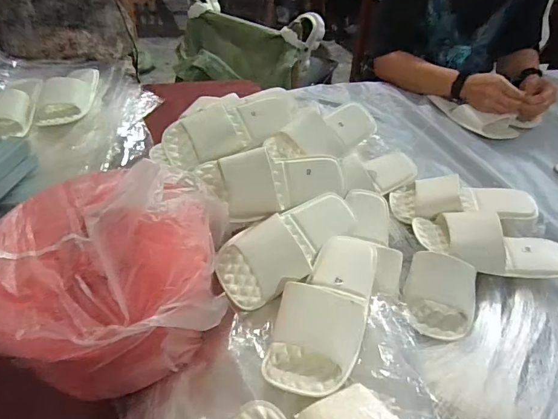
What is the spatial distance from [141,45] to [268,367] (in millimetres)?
2253

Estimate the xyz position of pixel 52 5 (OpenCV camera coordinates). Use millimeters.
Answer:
(-559, -505, 974)

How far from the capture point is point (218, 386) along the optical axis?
0.47m

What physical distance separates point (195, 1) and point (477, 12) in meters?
0.81

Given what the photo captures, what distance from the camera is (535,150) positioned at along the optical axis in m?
0.81

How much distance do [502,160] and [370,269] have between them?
1.578ft

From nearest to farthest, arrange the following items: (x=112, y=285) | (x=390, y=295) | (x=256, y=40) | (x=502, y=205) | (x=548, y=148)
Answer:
(x=112, y=285) → (x=390, y=295) → (x=502, y=205) → (x=548, y=148) → (x=256, y=40)

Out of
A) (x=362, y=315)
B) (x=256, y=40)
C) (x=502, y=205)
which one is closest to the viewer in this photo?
(x=362, y=315)

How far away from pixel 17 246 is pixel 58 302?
0.10 meters

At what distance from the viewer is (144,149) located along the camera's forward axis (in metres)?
0.79

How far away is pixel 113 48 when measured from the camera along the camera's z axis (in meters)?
1.08

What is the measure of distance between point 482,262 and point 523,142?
0.39 meters

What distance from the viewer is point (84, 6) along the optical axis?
1.01 metres

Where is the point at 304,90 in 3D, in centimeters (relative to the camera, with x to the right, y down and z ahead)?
(6.2, -29.0, 96.8)

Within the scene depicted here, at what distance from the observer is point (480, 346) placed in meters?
0.52

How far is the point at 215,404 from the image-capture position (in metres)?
0.45

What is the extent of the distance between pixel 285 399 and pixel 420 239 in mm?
316

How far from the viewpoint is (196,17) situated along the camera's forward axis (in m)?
1.23

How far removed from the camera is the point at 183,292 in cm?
43.0

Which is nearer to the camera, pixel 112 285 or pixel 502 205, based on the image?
pixel 112 285

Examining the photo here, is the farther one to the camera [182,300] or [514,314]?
[514,314]

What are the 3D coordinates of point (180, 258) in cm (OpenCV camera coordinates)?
(-10.7, 5.3, 43.0)

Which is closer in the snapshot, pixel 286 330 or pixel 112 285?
pixel 112 285
